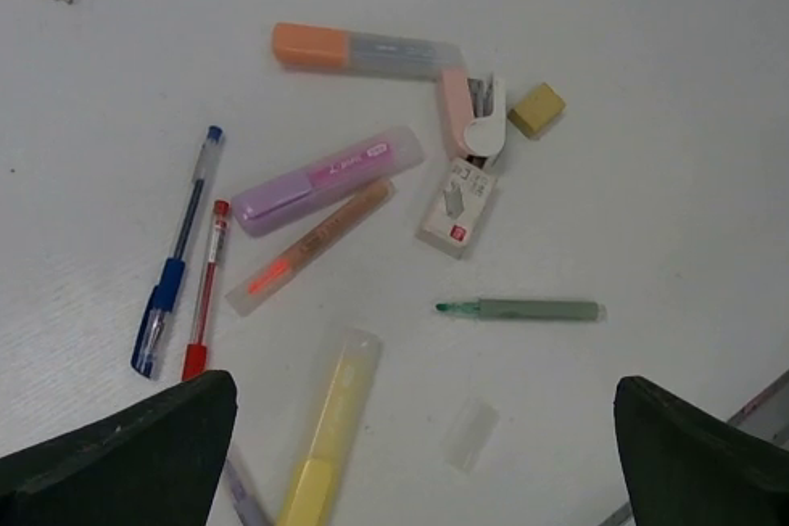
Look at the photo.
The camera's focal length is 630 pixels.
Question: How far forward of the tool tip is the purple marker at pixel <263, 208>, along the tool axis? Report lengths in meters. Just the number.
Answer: 0.186

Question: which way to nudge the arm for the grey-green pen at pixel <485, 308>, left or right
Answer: right

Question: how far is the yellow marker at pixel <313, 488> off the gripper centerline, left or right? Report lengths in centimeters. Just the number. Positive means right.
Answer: -6.2

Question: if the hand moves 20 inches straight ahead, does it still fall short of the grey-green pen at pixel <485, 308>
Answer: no

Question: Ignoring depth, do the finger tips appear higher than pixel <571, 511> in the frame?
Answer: yes

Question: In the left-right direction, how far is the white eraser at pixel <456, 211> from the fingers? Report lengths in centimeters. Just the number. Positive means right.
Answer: 1.2

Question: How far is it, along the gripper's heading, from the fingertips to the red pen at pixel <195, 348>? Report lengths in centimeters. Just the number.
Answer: 11.3

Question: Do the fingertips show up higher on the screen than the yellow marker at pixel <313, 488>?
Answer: yes

